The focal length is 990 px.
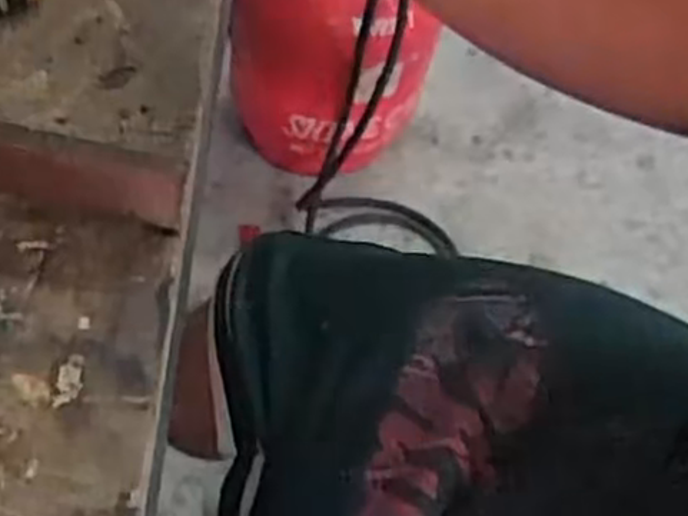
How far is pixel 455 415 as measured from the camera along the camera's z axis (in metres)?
0.46

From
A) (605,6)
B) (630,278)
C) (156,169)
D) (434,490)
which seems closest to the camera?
(156,169)

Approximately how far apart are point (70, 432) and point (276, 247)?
15.09 inches

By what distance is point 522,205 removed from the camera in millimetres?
1293

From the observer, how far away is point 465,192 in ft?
4.28

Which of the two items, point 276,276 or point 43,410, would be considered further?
point 276,276

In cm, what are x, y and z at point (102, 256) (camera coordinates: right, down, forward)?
(-7.0, 0.0, 27.9)

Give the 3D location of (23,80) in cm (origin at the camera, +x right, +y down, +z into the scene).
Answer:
(-10.4, -5.8, 30.9)

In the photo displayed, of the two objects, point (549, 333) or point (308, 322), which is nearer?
point (549, 333)

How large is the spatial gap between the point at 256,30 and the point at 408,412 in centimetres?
62.5

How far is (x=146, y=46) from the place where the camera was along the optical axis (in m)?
0.32

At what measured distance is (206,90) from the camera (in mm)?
318

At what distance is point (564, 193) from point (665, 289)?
0.559 feet

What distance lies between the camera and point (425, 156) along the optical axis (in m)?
1.33

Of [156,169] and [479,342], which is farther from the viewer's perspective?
[479,342]

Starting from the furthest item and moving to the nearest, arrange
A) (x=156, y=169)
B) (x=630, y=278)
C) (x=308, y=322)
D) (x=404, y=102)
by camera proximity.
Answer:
1. (x=630, y=278)
2. (x=404, y=102)
3. (x=308, y=322)
4. (x=156, y=169)

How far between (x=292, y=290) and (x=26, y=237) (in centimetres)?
32.4

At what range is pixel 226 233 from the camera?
46.16 inches

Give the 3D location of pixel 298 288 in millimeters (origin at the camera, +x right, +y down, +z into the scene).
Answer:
(-28, 18, 593)

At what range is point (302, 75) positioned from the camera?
1081 millimetres

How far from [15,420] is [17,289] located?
0.04 meters

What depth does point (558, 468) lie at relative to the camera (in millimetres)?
415

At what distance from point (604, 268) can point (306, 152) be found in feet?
1.34
